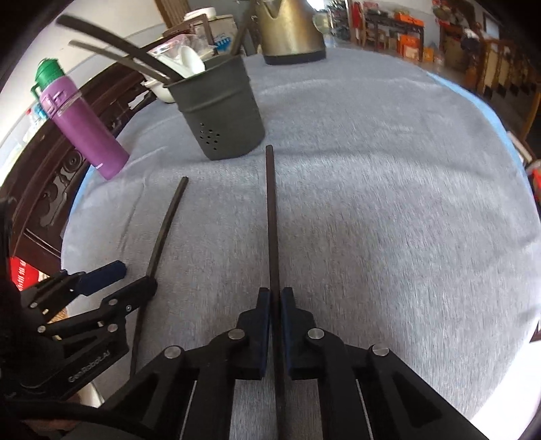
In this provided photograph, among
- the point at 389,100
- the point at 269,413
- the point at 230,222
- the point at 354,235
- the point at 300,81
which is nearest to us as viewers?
the point at 269,413

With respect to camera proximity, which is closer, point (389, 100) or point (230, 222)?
point (230, 222)

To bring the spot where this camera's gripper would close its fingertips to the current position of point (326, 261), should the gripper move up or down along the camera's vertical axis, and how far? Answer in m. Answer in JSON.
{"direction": "up", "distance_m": 0.021}

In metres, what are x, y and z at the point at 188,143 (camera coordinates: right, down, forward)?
(-0.115, -0.128, 0.241)

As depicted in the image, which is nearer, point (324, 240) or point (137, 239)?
point (324, 240)

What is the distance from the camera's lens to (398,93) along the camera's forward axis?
0.218 m

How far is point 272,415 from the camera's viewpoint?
94 millimetres

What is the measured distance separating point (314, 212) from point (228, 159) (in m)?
0.109

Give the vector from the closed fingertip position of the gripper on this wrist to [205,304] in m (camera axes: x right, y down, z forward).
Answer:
(-0.049, 0.010, 0.007)

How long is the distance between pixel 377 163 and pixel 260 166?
10.9 centimetres

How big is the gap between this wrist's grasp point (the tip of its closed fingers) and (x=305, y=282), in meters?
0.021

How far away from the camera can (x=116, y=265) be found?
155 mm

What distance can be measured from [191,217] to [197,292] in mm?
70

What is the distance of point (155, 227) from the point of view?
18.2 centimetres

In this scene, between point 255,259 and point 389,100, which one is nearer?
point 255,259

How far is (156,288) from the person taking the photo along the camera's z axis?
0.151m

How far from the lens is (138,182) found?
229mm

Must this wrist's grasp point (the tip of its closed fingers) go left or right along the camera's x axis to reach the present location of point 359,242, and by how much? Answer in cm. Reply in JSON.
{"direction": "right", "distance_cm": 5.7}

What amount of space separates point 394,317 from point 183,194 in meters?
0.209

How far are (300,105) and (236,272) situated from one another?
22.5 cm

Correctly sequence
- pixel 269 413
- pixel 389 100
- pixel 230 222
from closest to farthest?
1. pixel 269 413
2. pixel 230 222
3. pixel 389 100

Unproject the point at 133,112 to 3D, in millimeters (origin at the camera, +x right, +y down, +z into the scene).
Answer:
(-427, -381, 433)

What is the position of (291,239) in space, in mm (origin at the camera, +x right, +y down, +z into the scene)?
(12, 0, 146)

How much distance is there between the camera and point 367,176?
15.7 cm

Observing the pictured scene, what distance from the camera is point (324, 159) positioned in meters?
0.174

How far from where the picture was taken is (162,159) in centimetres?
23.9

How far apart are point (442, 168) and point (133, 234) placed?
32.3cm
